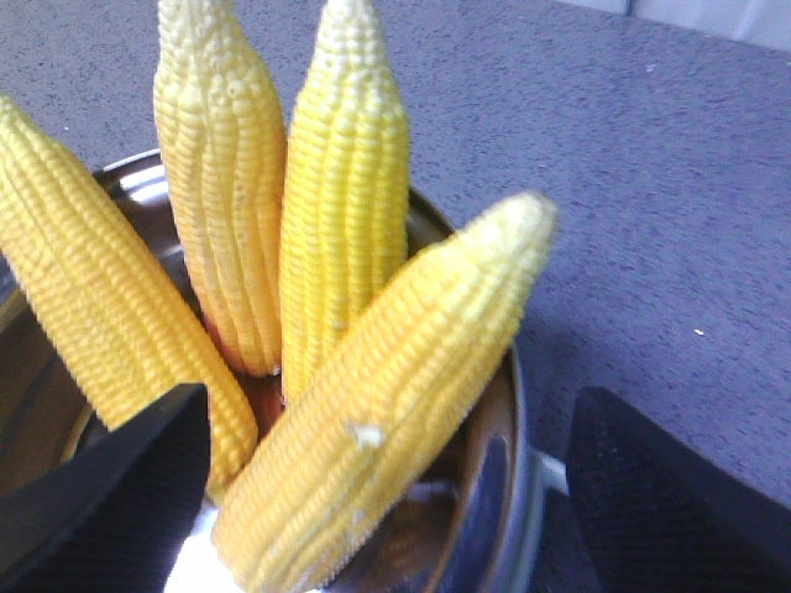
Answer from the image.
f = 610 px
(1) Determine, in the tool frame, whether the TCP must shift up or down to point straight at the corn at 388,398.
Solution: Down.
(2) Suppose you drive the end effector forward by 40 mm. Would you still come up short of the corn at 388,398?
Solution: Yes.
